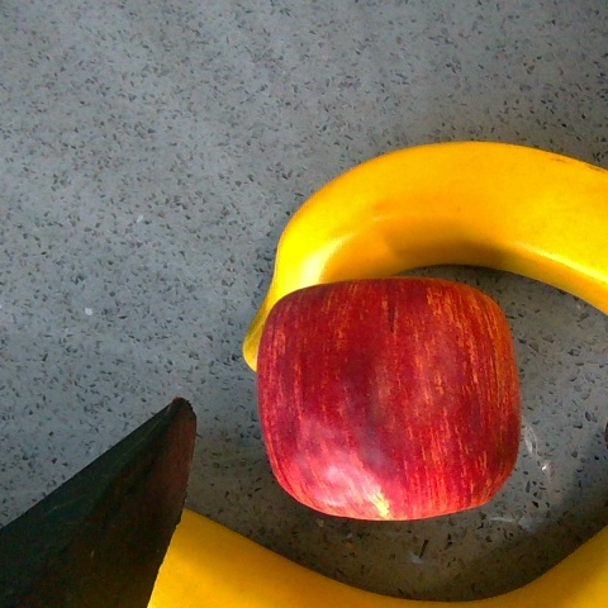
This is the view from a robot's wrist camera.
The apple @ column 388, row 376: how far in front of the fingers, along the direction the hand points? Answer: roughly 1.0 cm
